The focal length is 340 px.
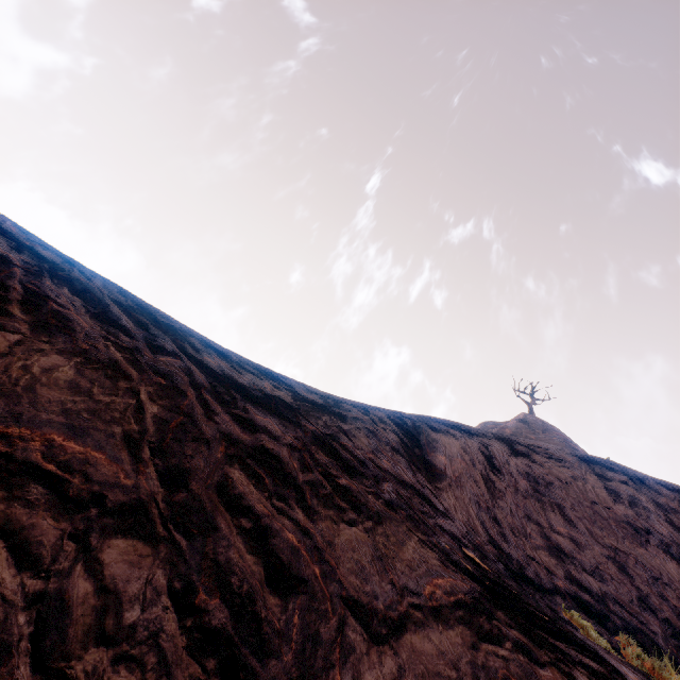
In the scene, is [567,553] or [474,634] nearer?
[474,634]

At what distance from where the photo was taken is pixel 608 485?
1020 centimetres

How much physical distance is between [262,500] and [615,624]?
303 inches

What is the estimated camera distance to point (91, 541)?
1.56 m

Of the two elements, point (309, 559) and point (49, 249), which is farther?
point (49, 249)

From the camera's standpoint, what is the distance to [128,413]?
7.75ft

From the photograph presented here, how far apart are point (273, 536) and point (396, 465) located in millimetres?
3431

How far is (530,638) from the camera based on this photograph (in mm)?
2783

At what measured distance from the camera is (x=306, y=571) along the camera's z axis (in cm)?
231

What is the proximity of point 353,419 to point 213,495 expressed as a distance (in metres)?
3.99

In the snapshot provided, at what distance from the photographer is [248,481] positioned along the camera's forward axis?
8.86 feet

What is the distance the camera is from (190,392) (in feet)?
10.3

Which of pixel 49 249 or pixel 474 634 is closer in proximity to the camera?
pixel 474 634

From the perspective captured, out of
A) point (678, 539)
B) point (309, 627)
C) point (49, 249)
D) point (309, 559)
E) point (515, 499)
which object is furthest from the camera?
point (678, 539)

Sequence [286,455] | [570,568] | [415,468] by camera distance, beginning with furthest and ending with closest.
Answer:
[570,568] → [415,468] → [286,455]

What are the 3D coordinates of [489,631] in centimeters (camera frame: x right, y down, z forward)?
(117, 228, 266)

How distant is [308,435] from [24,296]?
297 cm

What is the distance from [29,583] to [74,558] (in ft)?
0.59

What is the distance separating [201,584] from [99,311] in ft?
8.37

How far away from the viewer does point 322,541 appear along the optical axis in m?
2.65

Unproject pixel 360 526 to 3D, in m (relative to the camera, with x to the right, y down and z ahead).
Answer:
(0.19, 1.72, 3.14)

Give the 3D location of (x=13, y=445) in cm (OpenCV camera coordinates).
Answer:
(-157, 51, 163)

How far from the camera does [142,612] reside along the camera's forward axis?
58.6 inches
